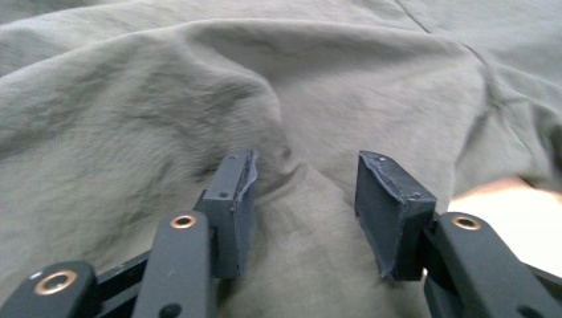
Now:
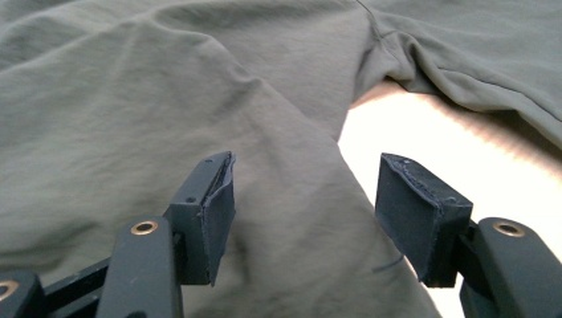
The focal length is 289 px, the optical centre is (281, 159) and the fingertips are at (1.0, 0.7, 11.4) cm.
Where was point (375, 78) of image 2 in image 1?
[495, 176]
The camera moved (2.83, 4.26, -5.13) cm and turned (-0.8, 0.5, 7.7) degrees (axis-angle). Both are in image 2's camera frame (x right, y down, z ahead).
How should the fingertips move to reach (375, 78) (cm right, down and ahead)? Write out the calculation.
Same point in image 1: (495, 176)
Lens distortion: small
Without the rotation = (495, 176) rotated by (0.8, -0.5, -7.7) degrees = (491, 143)
Disparity in x = 491 - 375 = 116 px
Pixels from centre = 491 - 281 = 210 px
Depth = (focal length · move right - pixels from centre · move ahead) / disparity = (289 · 2.83 - 210 · (-5.13)) / 116 = (817.87 - (-1077.3)) / 116 = 1895.17 / 116 = 16.3 cm
Right of the camera = (x - centre x) · depth / focal length = (375 - 281) · 16.3 / 289 = 5.3 cm
Down from the camera = (y - centre y) · depth / focal length = (78 - 159) · 16.3 / 289 = -4.6 cm
From the fingertips = (right, down, depth) - fingertips = (5.3, -4.6, 16.3) - (1.0, 0.7, 11.4) = (4.3, -5.3, 4.9) cm
Is that point where the fingertips would close? no
